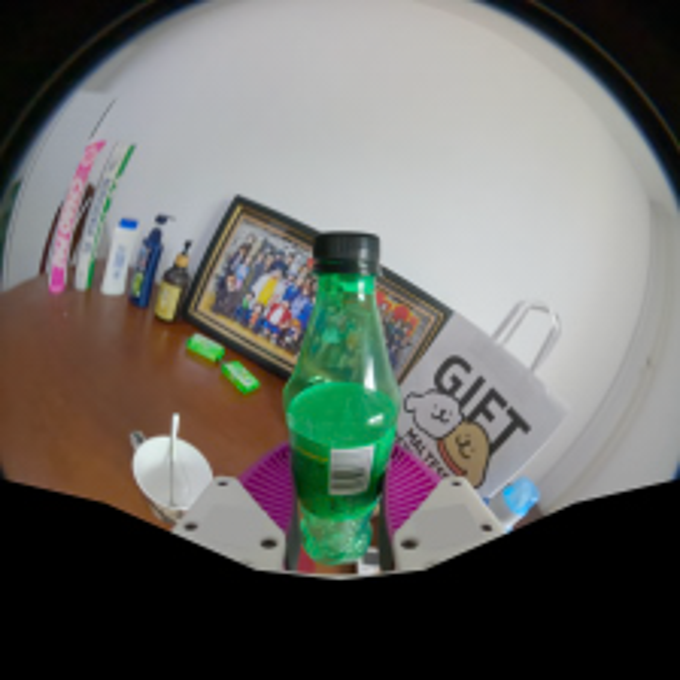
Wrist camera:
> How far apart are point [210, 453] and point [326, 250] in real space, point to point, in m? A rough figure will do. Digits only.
0.39
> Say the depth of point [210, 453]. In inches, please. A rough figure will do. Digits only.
14
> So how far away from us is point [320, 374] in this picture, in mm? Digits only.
97
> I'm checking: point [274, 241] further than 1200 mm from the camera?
no
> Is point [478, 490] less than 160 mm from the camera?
no
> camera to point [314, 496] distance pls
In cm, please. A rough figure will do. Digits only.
11
